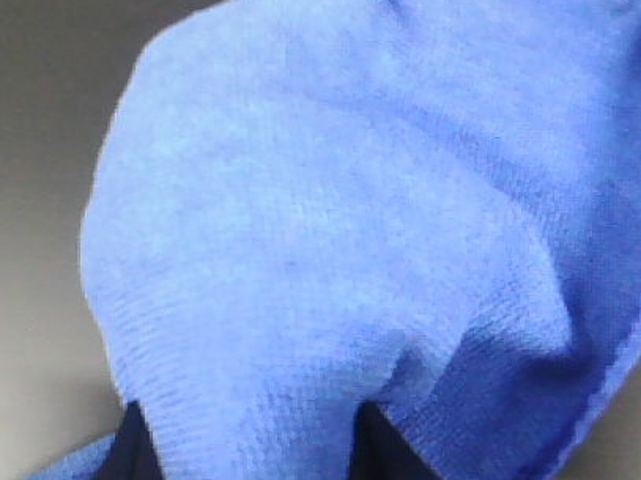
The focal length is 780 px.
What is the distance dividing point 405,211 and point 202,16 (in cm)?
4.9

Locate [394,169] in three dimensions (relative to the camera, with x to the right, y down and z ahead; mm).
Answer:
(12, -12, 130)

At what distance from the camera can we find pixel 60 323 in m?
0.152

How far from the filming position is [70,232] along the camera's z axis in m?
0.153

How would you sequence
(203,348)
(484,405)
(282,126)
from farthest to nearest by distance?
(484,405) > (282,126) > (203,348)

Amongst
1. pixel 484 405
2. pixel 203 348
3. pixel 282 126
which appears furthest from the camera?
pixel 484 405

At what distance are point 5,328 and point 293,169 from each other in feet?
0.237

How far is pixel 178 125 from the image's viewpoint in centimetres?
11.9

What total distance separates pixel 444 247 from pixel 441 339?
0.053ft

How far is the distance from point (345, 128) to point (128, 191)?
0.037 m

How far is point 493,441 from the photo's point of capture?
15.0 centimetres

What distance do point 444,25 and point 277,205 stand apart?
0.217 feet

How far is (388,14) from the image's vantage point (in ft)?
0.506

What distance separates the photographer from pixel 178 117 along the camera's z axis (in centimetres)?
12.0

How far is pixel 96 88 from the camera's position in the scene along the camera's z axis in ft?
0.505

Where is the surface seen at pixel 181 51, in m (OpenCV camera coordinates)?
(-0.023, -0.032, 0.129)

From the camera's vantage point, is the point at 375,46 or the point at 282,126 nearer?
the point at 282,126

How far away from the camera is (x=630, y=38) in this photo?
0.161 metres

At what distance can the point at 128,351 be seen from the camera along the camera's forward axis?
10.5cm

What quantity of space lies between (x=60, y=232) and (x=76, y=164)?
14mm

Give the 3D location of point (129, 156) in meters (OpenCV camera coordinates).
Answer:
(-0.029, -0.013, 0.117)

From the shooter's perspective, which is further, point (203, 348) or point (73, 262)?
point (73, 262)

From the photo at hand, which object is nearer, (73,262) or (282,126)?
(282,126)
